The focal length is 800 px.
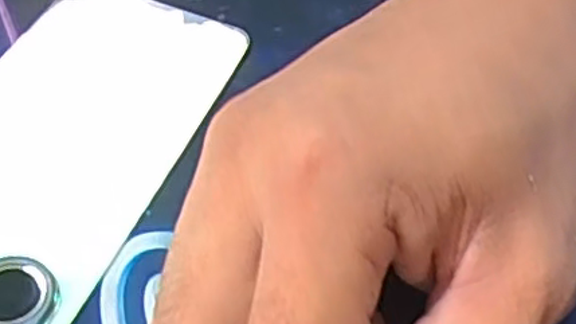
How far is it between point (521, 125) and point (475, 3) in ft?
0.14

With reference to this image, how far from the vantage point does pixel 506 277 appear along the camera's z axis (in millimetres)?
159

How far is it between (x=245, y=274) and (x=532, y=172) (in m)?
0.06

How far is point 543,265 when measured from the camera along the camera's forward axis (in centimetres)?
16.0

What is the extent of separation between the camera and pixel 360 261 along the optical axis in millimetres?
148

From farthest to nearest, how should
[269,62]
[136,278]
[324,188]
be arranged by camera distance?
[269,62], [136,278], [324,188]

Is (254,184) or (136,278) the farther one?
(136,278)

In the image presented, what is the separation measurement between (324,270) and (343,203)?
0.01 m

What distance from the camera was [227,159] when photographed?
16.2 centimetres

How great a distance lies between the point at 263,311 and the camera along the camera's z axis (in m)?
0.15

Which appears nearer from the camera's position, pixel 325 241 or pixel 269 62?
pixel 325 241

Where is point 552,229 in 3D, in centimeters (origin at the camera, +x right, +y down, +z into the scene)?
(5.3, 1.3, 16.2)

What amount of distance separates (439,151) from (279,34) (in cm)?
15.1

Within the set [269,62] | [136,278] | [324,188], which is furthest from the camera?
[269,62]

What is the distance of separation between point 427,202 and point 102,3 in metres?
0.18

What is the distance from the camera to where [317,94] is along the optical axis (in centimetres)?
15.8

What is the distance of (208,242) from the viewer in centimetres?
16.0

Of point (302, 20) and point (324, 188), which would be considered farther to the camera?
point (302, 20)

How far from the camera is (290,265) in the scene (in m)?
0.15

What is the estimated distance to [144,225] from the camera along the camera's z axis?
0.769ft

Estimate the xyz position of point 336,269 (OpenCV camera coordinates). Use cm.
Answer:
(0.9, 2.0, 14.7)

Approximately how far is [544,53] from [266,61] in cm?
12.8

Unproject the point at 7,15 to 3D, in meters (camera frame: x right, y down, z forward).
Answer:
(-0.102, -0.053, 0.284)
